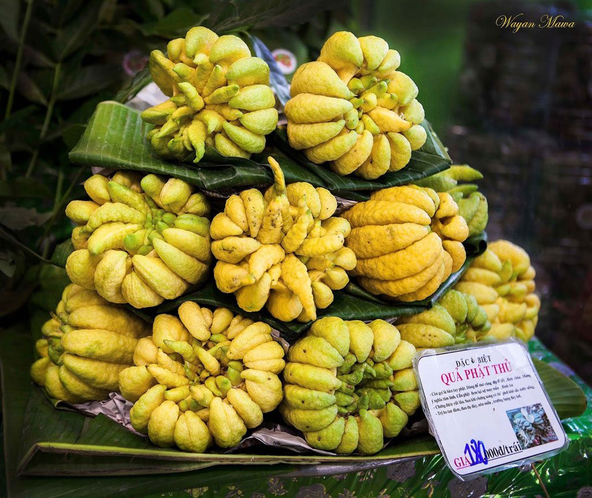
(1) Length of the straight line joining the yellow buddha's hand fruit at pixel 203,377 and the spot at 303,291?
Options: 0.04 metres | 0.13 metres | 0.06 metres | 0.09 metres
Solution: 0.13 metres
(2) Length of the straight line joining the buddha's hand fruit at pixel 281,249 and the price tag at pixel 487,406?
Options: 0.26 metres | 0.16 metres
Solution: 0.26 metres
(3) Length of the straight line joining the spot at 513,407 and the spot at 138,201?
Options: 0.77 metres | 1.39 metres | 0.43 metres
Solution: 0.43 metres
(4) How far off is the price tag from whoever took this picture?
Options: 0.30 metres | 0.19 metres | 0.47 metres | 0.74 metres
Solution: 0.74 metres
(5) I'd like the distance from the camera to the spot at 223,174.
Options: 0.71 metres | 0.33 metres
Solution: 0.71 metres
